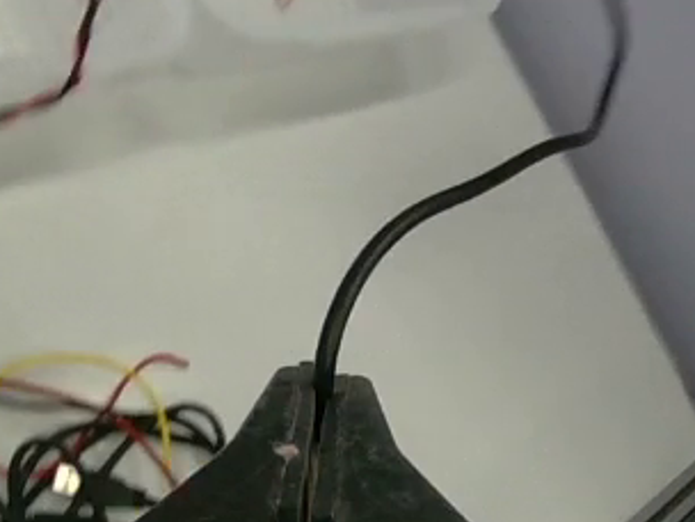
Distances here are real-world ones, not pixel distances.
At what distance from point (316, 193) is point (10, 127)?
7.98 inches

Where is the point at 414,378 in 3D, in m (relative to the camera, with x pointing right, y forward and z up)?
(0.045, 0.597, -0.079)

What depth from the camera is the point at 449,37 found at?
77.1cm

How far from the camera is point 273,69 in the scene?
0.635 m

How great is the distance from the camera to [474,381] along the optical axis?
24.71 inches

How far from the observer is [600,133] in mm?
831

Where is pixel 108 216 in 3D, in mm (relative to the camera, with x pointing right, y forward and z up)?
(-136, 514, 25)

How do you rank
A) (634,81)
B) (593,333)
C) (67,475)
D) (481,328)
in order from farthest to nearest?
(634,81), (593,333), (481,328), (67,475)

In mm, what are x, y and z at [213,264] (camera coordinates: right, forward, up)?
(-81, 542, -2)

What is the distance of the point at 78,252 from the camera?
494mm

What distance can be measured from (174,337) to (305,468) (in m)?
0.420

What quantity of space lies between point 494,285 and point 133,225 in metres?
0.287

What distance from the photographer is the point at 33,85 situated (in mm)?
400

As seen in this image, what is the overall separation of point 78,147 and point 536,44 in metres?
0.494

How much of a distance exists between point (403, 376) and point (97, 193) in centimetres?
22.7

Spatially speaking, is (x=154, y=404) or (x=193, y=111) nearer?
(x=154, y=404)

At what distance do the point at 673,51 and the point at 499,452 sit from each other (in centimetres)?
38.5

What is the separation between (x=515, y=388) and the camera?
650 mm

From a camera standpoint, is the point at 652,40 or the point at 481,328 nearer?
the point at 481,328

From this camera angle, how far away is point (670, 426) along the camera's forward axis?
737 mm

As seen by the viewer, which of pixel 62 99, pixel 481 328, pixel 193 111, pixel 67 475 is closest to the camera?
pixel 67 475

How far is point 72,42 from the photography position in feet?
1.695

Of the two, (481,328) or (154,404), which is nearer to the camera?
(154,404)
